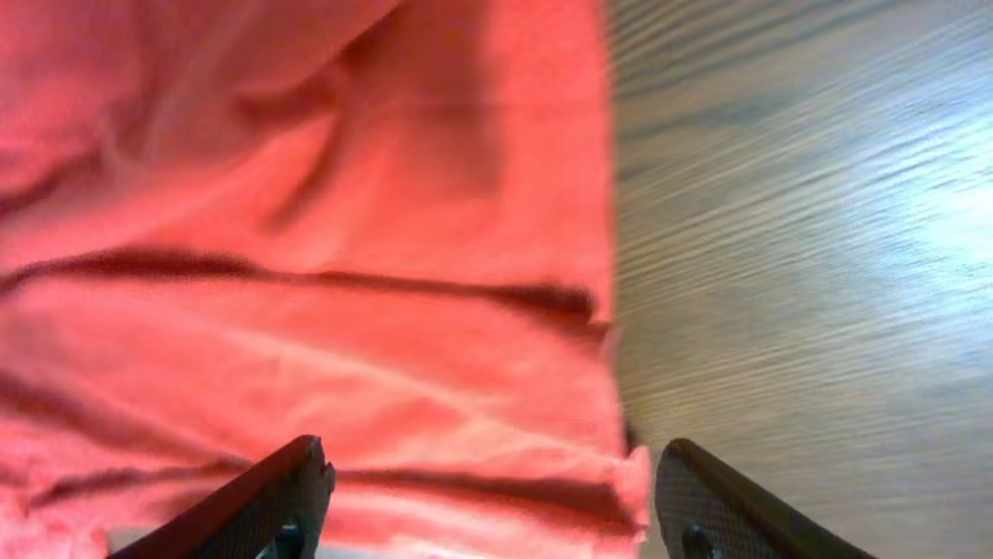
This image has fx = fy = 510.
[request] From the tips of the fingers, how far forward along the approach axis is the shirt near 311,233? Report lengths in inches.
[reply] 3.9
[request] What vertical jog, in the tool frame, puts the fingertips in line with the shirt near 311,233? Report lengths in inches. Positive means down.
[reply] -0.4
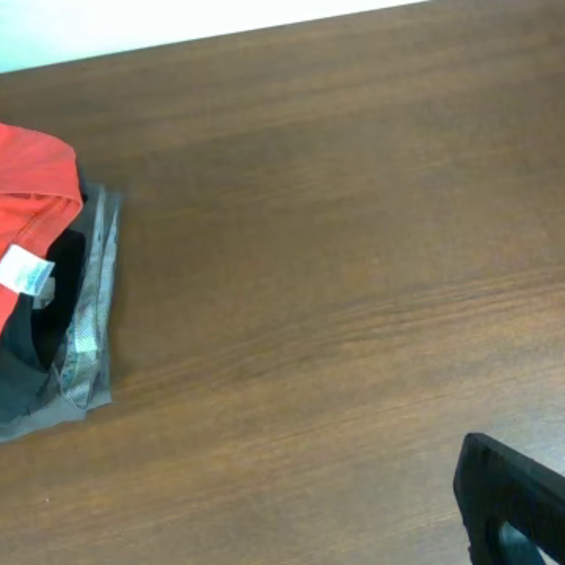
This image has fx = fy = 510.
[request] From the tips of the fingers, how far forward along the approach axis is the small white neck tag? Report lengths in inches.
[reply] 11.2
